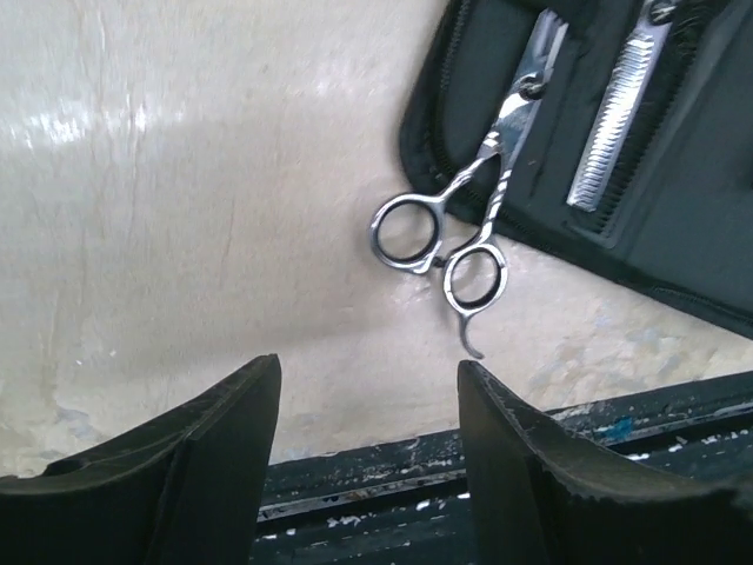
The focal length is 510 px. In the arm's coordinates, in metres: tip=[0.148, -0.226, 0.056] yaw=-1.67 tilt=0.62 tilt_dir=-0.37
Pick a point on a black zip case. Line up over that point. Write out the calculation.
Black zip case: at (733, 226)
Where the gripper would land: (347, 317)
Error right in the picture ≈ 0.151 m
Error up in the picture ≈ 0.035 m
Picture right, in the arm's axes = (cos(yaw), sin(yaw)) = (cos(-1.67), sin(-1.67)) = (-0.099, -0.995)
Picture up, in the arm's axes = (-sin(yaw), cos(yaw)) = (0.995, -0.099)
Move = error right × picture right + error up × picture up = 0.151 × (-0.099, -0.995) + 0.035 × (0.995, -0.099) = (0.020, -0.154) m
New position = tip + move = (0.148, -0.226) + (0.020, -0.154) = (0.168, -0.380) m
Distance to move = √(0.020² + (-0.154)²) = 0.155 m
Lined up before moving (within 0.02 m)? 0.155 ≥ 0.02, so no
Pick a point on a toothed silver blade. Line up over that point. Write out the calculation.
Toothed silver blade: at (647, 38)
Where the gripper would land: (347, 317)
Error right in the picture ≈ 0.106 m
Error up in the picture ≈ 0.102 m
Picture right, in the arm's axes = (cos(yaw), sin(yaw)) = (cos(-1.67), sin(-1.67)) = (-0.099, -0.995)
Picture up, in the arm's axes = (-sin(yaw), cos(yaw)) = (0.995, -0.099)
Move = error right × picture right + error up × picture up = 0.106 × (-0.099, -0.995) + 0.102 × (0.995, -0.099) = (0.091, -0.116) m
New position = tip + move = (0.148, -0.226) + (0.091, -0.116) = (0.239, -0.342) m
Distance to move = √(0.091² + (-0.116)²) = 0.147 m
Lined up before moving (within 0.02 m)? 0.147 ≥ 0.02, so no
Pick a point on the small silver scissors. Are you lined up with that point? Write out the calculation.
Small silver scissors: at (505, 138)
Where the gripper would land: (347, 317)
Error right in the picture ≈ 0.056 m
Error up in the picture ≈ 0.067 m
Picture right, in the arm's axes = (cos(yaw), sin(yaw)) = (cos(-1.67), sin(-1.67)) = (-0.099, -0.995)
Picture up, in the arm's axes = (-sin(yaw), cos(yaw)) = (0.995, -0.099)
Move = error right × picture right + error up × picture up = 0.056 × (-0.099, -0.995) + 0.067 × (0.995, -0.099) = (0.061, -0.062) m
New position = tip + move = (0.148, -0.226) + (0.061, -0.062) = (0.209, -0.288) m
Distance to move = √(0.061² + (-0.062)²) = 0.087 m
Lined up (within 0.02 m)? 0.087 ≥ 0.02, so no
